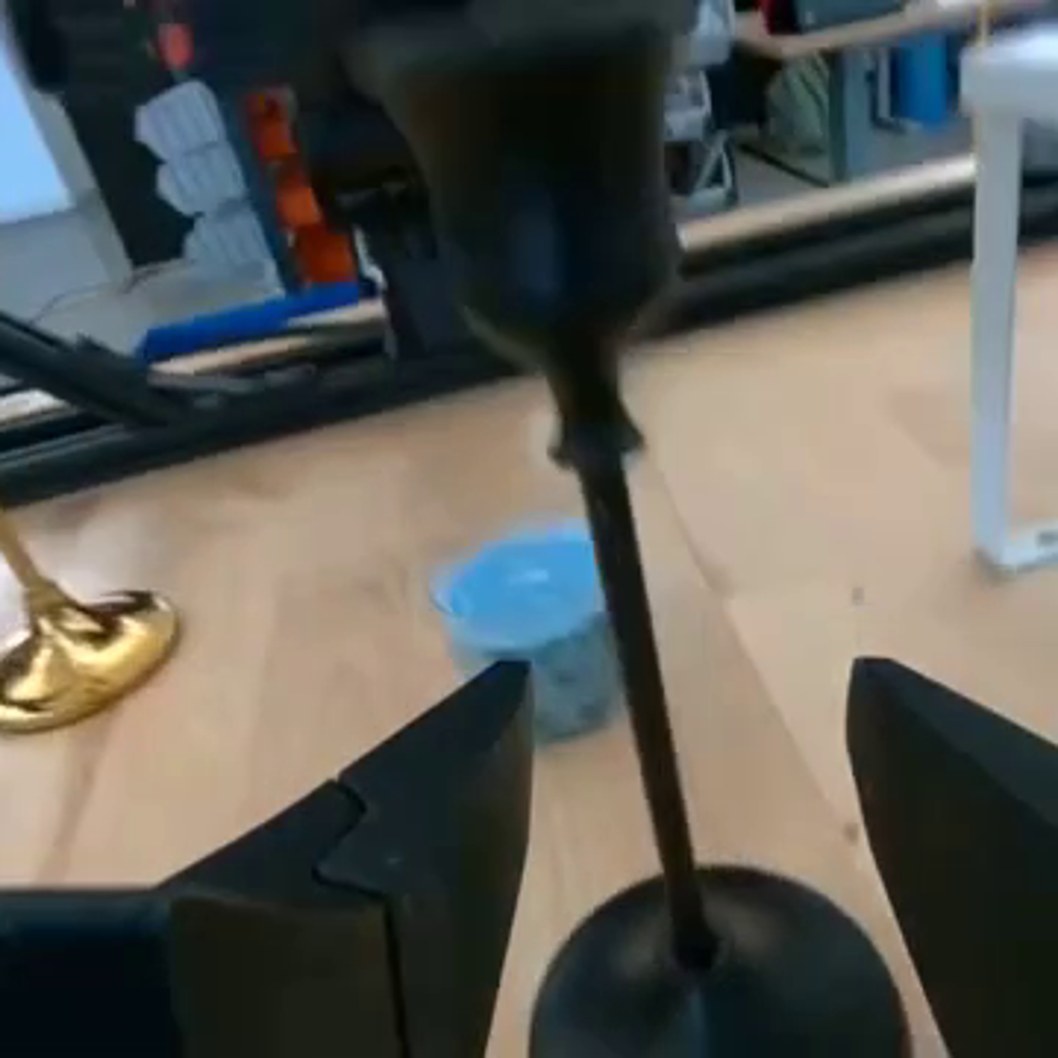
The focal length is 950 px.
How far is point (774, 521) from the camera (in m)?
0.312
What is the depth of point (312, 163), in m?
0.389
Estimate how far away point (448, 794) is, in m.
0.071
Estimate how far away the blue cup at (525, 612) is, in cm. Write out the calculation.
Real size: about 5.6 cm
Edges: (501, 539), (567, 737)
Size in pixels = sqrt((567 - 501)^2 + (737 - 539)^2) = 209 px
Depth = focal length * real size / size in pixels = 950 * 5.6 / 209 = 25.5 cm
